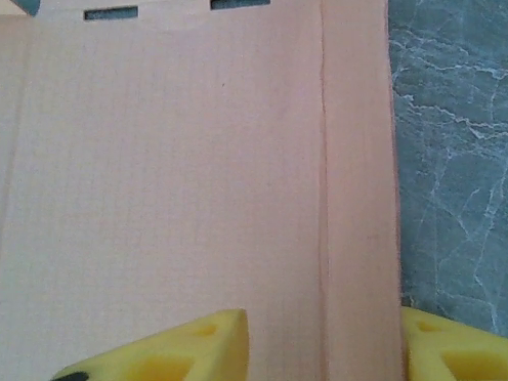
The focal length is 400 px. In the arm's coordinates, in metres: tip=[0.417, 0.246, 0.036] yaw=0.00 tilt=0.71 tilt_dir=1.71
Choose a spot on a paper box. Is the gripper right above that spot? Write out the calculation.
Paper box: pixel (191, 150)
Going straight down, the gripper lands at: (322, 318)
Gap right in the image ≈ -0.040 m
Gap up in the image ≈ 0.048 m
Image right, in the arm's axes = (cos(yaw), sin(yaw)) = (cos(0.00), sin(0.00)) = (1.000, 0.000)
Image up, in the arm's axes = (-sin(yaw), cos(yaw)) = (0.000, 1.000)
Move = gap right × image right + gap up × image up = -0.040 × (1.000, 0.000) + 0.048 × (0.000, 1.000) = (-0.040, 0.048) m
Target = tip + move = (0.417, 0.246) + (-0.040, 0.048) = (0.377, 0.294) m
Distance to move = √((-0.040)² + 0.048²) = 0.062 m
Lined up (within 0.02 m)? 0.062 ≥ 0.02, so no
